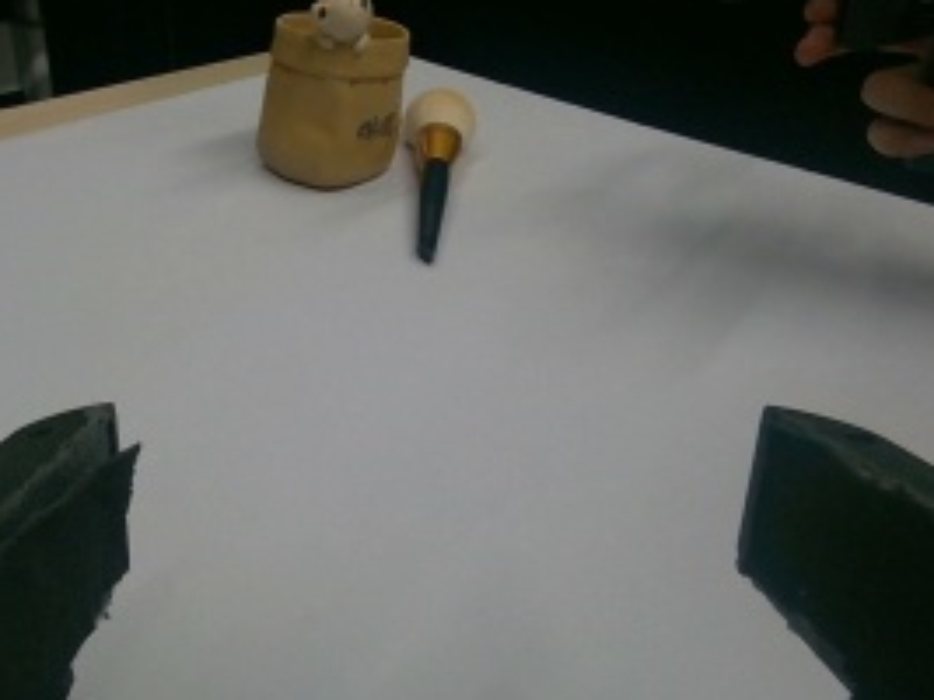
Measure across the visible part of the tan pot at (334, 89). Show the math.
Physical size ≈ 7.0 cm
Edge pixels: (321, 187), (338, 48)
Size in pixels = √((338 - 321)² + (187 - 48)²) = 140 px
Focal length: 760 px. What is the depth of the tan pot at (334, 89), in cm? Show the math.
Distance from the camera = focal length · physical size / size in pixels = 760 · 7.0 / 140 = 38.0 cm
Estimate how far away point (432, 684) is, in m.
0.195
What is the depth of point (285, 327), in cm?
31.2
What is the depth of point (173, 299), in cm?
31.9
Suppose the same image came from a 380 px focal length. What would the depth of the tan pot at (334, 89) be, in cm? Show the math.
Distance from the camera = focal length · physical size / size in pixels = 380 · 7.0 / 140 = 19.0 cm
